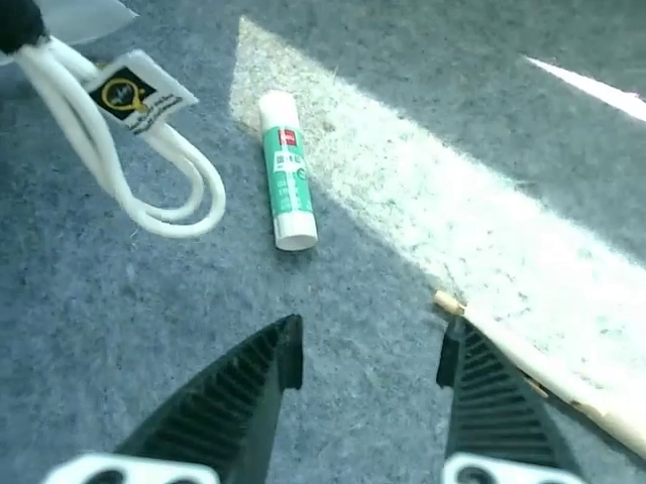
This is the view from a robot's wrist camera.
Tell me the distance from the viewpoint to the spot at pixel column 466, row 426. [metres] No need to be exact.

0.09

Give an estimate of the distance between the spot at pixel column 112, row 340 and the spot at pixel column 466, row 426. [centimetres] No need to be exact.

18

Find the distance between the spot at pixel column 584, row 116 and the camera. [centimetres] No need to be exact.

23

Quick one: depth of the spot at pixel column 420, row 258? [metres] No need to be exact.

0.21

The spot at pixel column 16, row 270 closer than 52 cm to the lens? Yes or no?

yes

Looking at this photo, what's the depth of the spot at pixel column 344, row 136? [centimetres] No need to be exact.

24

